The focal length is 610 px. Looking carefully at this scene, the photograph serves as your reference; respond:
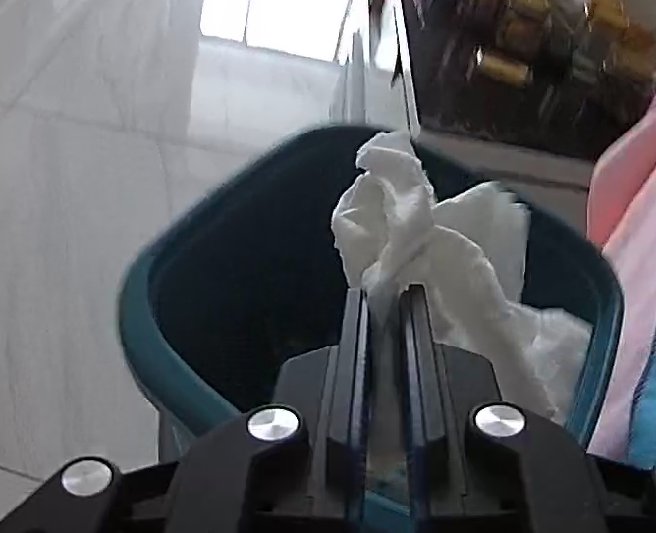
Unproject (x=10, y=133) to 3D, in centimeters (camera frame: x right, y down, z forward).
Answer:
(-73.2, -27.1, 122.2)

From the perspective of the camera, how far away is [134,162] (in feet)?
4.114

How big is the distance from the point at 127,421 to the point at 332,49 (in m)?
1.300

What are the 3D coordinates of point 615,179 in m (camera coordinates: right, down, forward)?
(0.278, -0.078, 0.535)

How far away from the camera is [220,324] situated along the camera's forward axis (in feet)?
1.071

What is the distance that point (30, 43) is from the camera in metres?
1.462

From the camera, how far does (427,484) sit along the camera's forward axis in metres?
0.073

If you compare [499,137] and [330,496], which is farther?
[499,137]

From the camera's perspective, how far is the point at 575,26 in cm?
97.8

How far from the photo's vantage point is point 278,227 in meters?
0.336

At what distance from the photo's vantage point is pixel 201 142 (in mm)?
1345

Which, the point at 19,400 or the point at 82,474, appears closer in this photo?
the point at 82,474

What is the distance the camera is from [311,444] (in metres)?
0.082

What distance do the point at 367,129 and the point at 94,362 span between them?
747mm

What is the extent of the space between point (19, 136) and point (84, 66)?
33.2 cm

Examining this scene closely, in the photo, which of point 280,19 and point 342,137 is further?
point 280,19

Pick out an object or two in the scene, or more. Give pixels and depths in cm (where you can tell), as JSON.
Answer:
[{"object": "crumpled white tissue", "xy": [424, 236], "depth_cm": 13.2}, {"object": "open teal trash bin", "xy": [218, 265], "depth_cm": 30.4}, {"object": "coffee table", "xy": [447, 91], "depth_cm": 91.5}, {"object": "pink cloth", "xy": [640, 245]}]

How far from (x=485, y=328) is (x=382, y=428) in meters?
0.032
